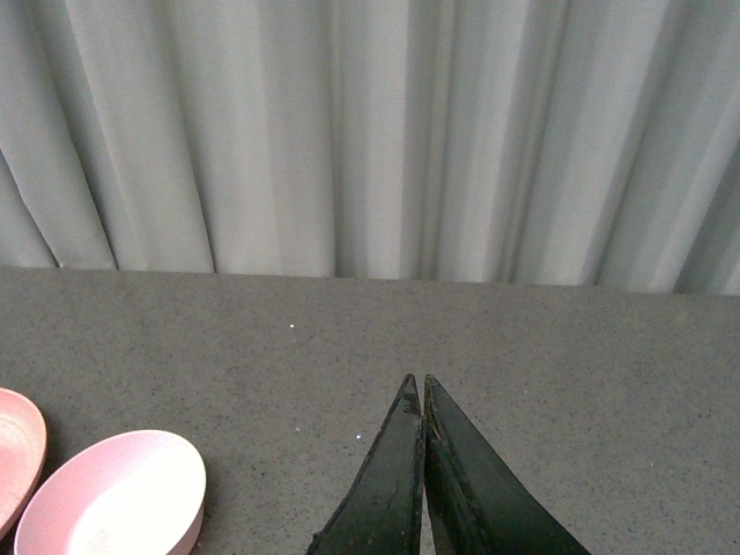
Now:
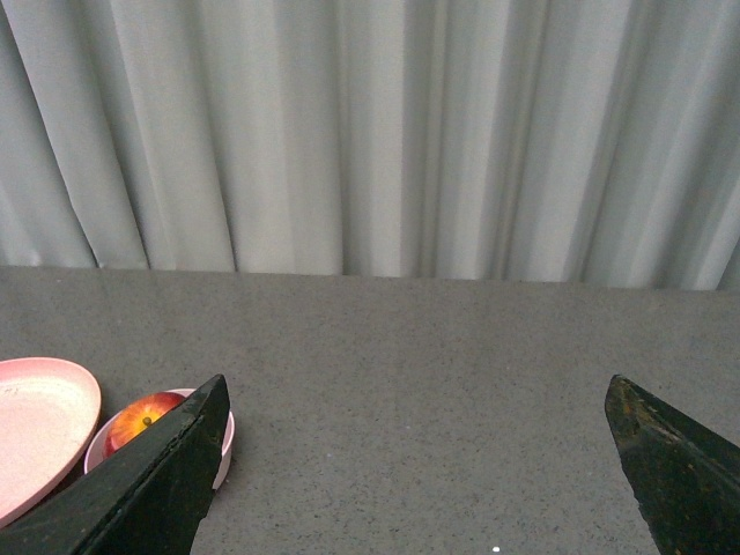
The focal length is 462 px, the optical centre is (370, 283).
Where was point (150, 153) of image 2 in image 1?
[111, 138]
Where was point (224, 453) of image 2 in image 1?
[193, 518]
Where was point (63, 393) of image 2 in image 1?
[3, 428]
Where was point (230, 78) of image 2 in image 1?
[203, 50]
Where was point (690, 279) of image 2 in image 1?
[720, 282]
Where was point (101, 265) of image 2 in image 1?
[61, 264]
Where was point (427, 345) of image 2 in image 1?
[432, 363]
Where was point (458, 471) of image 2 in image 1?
hidden
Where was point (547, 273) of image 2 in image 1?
[562, 275]
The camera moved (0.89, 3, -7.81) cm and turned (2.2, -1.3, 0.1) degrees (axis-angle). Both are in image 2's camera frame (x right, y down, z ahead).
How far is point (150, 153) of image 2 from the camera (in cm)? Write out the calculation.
In image 1: (111, 138)
Lens distortion: small
Without the rotation = (111, 138) rotated by (-2.2, 1.3, -0.1) degrees = (127, 159)
Parallax in x = 127 - 150 = -23 px
Pixels from centre = 127 - 370 = -243 px
Depth = (focal length × move right - pixels from centre × move ahead) / parallax = (462 × 0.89 - (-243) × (-7.81)) / (-23) = (411.18 - 1897.83) / (-23) = -1486.65 / (-23) = 64.6 cm
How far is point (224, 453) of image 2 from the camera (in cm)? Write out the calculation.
In image 1: (193, 518)
Lens distortion: small
Without the rotation = (193, 518) rotated by (-2.2, 1.3, -0.1) degrees = (202, 539)
Parallax in y = 539 - 453 = 86 px
Pixels from centre = 539 - 283 = 256 px
Depth = (focal length × move down - pixels from centre × move ahead) / parallax = (462 × 3 - 256 × (-7.81)) / 86 = (1386 - (-1999.36)) / 86 = 3385.36 / 86 = 39.4 cm
